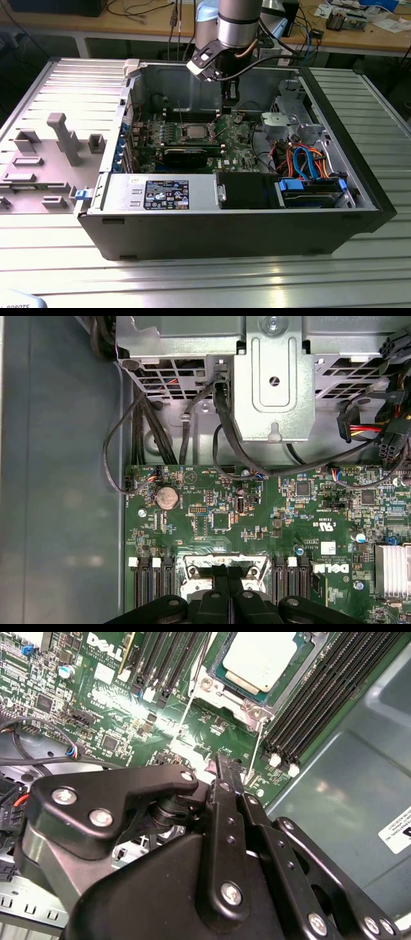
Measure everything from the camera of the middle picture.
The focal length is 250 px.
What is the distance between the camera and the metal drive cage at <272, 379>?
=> 151 millimeters.
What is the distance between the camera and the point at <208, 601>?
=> 100 millimeters.
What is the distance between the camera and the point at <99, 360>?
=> 186 millimeters.
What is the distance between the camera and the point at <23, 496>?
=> 110 millimeters.
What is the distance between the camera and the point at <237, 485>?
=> 232 millimeters.
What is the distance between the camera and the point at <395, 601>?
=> 223 millimeters.
